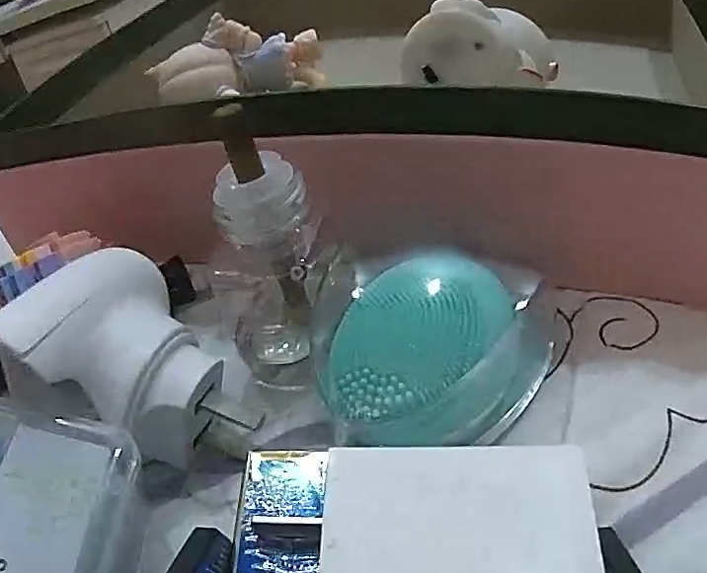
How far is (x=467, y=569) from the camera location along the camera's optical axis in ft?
0.292

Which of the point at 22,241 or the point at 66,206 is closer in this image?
the point at 66,206

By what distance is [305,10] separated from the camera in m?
0.362

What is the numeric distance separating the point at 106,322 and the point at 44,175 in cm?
10.1

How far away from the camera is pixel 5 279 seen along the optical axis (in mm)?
160

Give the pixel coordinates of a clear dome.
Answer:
[420,351]

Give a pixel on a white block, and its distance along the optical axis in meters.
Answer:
(460, 558), 0.091 meters

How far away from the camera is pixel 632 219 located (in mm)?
144

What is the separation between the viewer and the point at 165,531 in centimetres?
12.9

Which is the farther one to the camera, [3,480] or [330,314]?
[330,314]

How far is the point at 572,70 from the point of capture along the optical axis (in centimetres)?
27.5

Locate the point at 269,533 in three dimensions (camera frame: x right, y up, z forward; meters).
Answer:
(-0.017, -0.046, 0.109)

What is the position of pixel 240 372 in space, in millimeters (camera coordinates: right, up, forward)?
(-31, -23, 163)

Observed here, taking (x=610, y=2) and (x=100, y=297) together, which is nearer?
(x=100, y=297)

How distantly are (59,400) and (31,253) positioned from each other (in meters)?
0.064

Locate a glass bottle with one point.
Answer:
(263, 262)

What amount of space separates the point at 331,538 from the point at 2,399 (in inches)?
3.26

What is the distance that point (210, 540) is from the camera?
100 mm

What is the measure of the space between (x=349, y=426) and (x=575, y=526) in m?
0.054

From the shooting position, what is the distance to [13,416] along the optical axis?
0.389ft

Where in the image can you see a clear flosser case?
(17, 530)
